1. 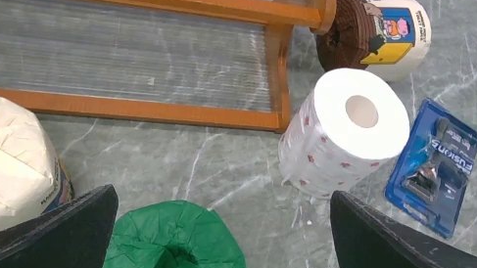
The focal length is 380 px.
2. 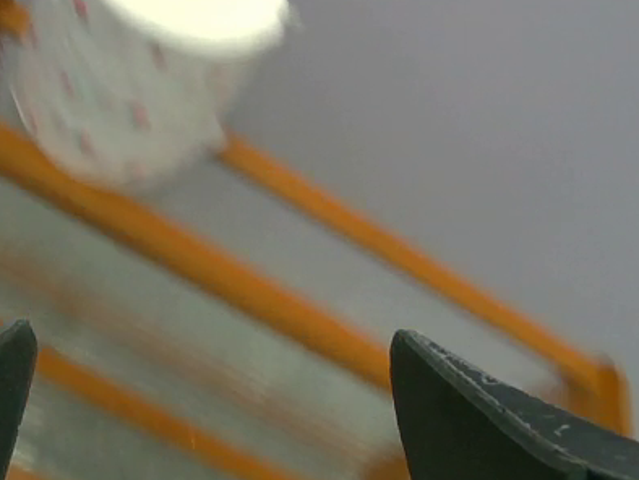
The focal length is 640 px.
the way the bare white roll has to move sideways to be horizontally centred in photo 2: right.
